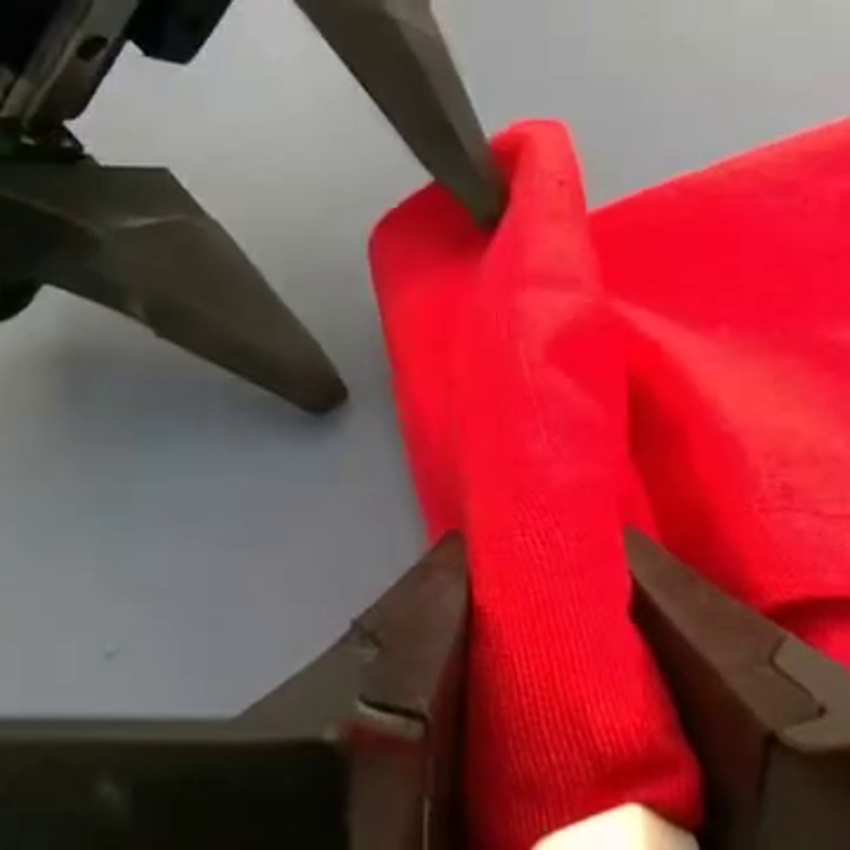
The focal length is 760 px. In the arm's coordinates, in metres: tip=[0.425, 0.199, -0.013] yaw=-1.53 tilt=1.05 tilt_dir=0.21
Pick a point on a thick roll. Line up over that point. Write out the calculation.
Thick roll: at (520, 381)
Going straight down, the gripper lands at: (547, 556)
Error right in the picture ~ 0.002 m
Error up in the picture ~ 0.013 m
Picture right, in the arm's axes = (cos(yaw), sin(yaw)) = (cos(-1.53), sin(-1.53)) = (0.041, -0.999)
Picture up, in the arm's axes = (-sin(yaw), cos(yaw)) = (0.999, 0.041)
Move = error right * picture right + error up * picture up = 0.002 * (0.041, -0.999) + 0.013 * (0.999, 0.041) = (0.013, -0.001) m
New position = tip + move = (0.425, 0.199) + (0.013, -0.001) = (0.438, 0.198) m
Length of the move = sqrt(0.013**2 + (-0.001)**2) = 0.013 m
Already lined up (within 0.02 m)? 0.013 < 0.02, so yes
